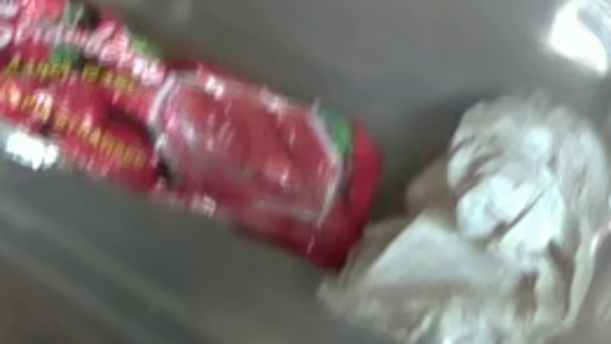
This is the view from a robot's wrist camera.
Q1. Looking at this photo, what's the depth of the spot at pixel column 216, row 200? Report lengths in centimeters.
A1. approximately 22.0 cm

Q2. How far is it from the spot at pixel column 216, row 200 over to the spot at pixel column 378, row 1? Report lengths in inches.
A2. approximately 3.3 in

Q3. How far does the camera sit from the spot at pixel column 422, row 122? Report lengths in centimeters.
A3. approximately 24.3 cm

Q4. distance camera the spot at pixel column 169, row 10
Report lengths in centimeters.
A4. approximately 24.9 cm

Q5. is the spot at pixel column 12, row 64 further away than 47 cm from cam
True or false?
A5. false

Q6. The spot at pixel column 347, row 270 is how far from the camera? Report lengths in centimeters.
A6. approximately 21.6 cm

